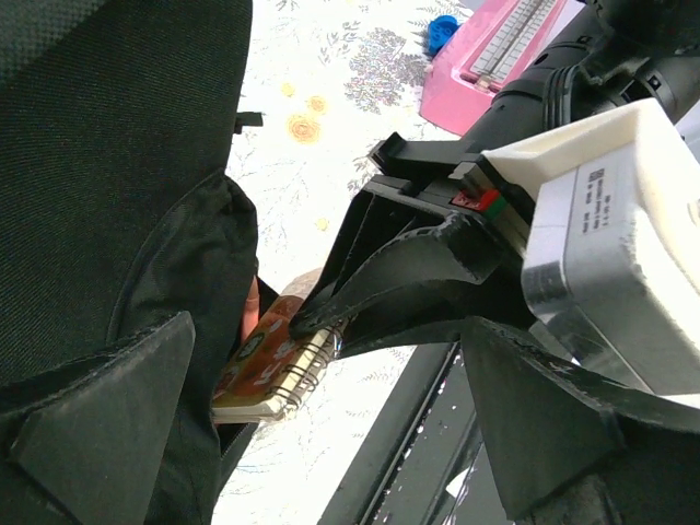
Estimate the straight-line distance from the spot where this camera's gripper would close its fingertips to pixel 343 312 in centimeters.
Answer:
5.4

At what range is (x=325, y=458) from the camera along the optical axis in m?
0.409

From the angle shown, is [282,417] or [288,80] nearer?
[282,417]

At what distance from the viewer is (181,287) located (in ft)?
0.800

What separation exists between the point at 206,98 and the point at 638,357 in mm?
199

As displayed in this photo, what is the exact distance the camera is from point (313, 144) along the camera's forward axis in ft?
1.741

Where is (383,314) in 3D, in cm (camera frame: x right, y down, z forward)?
(1.4, 2.3, 20.9)

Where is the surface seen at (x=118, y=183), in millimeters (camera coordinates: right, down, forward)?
(-95, -33, 188)

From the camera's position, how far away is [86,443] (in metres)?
0.085

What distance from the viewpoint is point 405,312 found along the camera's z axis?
200 mm

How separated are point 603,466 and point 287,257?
410 millimetres

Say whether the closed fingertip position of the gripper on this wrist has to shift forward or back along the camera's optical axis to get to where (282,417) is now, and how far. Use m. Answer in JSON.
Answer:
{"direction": "forward", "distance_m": 0.048}

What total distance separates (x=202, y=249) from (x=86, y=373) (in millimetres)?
179

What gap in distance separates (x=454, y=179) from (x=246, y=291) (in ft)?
0.496

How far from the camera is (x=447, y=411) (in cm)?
46.3

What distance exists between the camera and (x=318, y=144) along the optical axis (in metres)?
0.533

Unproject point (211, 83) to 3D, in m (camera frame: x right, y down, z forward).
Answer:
(-0.064, -0.083, 0.215)

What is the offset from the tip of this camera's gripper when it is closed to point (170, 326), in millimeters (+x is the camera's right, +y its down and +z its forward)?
(-42, -2, -18)

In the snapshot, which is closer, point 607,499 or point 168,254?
point 607,499

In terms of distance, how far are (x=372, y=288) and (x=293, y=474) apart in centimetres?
27.6

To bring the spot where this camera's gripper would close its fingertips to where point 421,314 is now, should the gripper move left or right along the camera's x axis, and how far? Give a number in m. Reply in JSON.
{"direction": "right", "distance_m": 0.038}

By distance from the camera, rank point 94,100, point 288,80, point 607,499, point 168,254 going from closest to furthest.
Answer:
point 607,499 < point 94,100 < point 168,254 < point 288,80

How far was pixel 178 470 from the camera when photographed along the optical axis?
228mm

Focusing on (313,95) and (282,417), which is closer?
(282,417)

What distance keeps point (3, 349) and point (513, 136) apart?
190 mm

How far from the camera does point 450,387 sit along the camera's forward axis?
0.473 metres

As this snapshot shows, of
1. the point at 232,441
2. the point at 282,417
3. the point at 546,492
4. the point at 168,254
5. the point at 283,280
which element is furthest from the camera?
the point at 283,280
